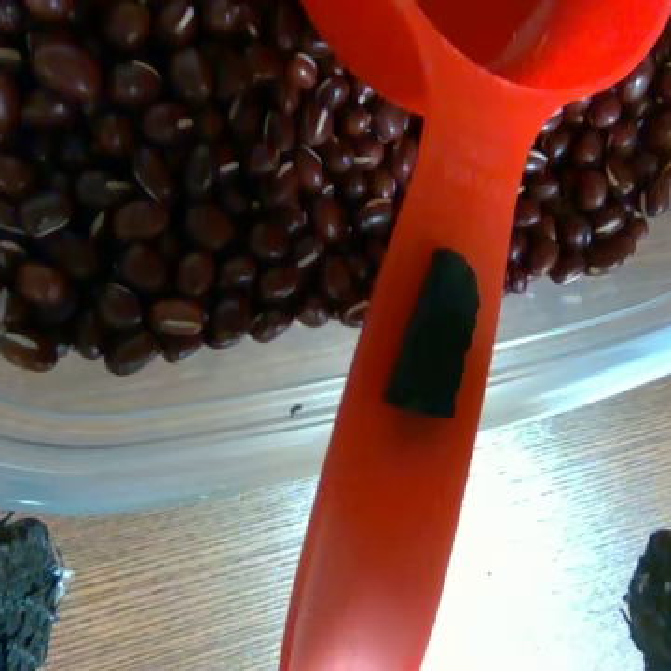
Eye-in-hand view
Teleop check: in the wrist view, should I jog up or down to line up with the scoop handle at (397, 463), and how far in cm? up 2.8 centimeters
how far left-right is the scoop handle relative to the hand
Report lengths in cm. right 0.6 centimeters
